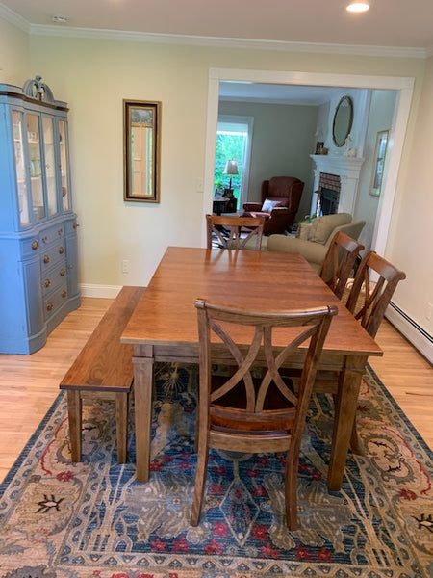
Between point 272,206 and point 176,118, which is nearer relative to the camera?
point 176,118

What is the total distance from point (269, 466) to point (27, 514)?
1.09 metres

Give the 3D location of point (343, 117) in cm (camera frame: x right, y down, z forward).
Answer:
(196, -265, 664)

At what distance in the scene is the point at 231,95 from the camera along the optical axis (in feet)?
26.7

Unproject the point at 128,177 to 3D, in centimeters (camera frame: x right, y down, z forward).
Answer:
(-83, -104, 403)

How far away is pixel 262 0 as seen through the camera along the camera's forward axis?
2701 millimetres

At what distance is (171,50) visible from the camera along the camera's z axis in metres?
3.75

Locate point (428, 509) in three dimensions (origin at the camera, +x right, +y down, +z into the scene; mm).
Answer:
(944, 978, 1911)

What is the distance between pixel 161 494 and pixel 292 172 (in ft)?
26.3

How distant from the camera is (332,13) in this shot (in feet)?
9.39

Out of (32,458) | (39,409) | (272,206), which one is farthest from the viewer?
(272,206)

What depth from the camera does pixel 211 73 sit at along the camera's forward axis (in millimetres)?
3789

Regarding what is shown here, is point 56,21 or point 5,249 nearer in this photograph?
point 5,249

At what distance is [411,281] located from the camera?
3795 millimetres

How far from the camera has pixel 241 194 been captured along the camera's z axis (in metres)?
9.24

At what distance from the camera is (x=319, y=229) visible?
4027mm

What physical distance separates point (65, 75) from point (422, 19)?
2.87 m

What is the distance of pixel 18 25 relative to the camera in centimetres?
346

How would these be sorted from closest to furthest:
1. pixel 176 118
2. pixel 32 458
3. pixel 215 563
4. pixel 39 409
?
pixel 215 563 < pixel 32 458 < pixel 39 409 < pixel 176 118

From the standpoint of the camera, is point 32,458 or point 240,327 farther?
point 32,458

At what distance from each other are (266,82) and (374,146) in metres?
2.19

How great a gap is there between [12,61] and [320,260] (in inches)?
119

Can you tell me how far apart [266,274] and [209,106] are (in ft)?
6.83
